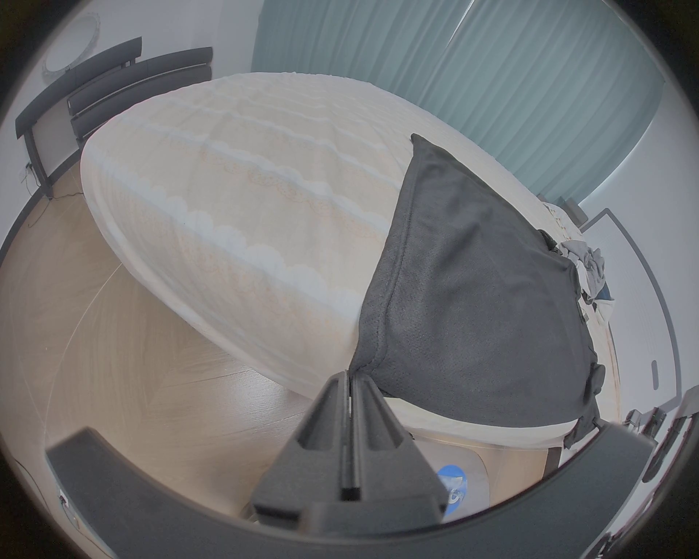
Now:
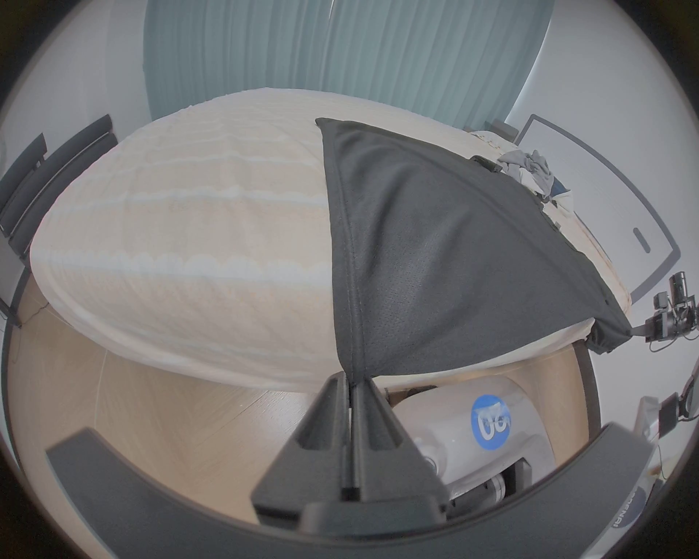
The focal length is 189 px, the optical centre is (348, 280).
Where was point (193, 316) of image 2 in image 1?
[234, 301]
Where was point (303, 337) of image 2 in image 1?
[334, 367]
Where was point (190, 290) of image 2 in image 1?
[243, 278]
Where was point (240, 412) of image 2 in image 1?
[222, 375]
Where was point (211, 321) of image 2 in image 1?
[251, 314]
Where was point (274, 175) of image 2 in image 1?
[364, 187]
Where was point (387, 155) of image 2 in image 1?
[474, 210]
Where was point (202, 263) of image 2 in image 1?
[267, 256]
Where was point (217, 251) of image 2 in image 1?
[286, 250]
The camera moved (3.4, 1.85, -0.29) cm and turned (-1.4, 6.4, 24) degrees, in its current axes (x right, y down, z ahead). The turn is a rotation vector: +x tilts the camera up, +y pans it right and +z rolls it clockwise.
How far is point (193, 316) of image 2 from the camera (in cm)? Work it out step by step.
In image 1: (234, 301)
Lens distortion: too large to triangulate
Depth by eye ≈ 11.1 cm
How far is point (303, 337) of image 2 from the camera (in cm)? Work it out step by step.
In image 1: (334, 367)
Lens distortion: small
With the camera's turn undone = (334, 367) rotated by (1.4, -6.4, -24) degrees = (349, 364)
Shift in x = 349 − 303 = 46 px
Pixels from centre = 349 − 348 = 1 px
Depth = (focal length × move right − pixels from centre × move ahead) / shift = (189 × 3.4 − 1 × (-0.29)) / 46 = (642.6 − (-0.29)) / 46 = 642.89 / 46 = 14.0 cm
